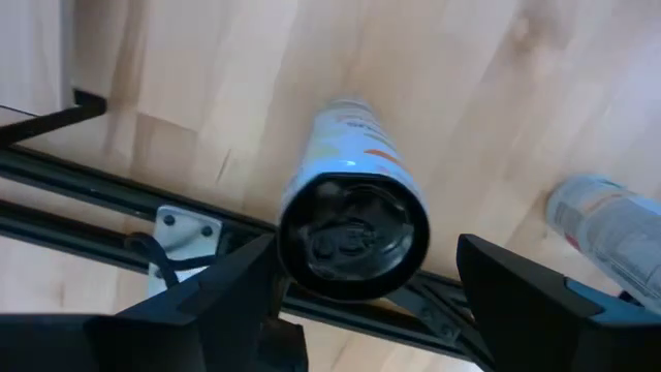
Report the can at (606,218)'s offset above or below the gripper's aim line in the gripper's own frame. 40 millimetres down.
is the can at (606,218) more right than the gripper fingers Yes.
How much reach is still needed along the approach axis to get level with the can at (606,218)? Roughly 110 millimetres.
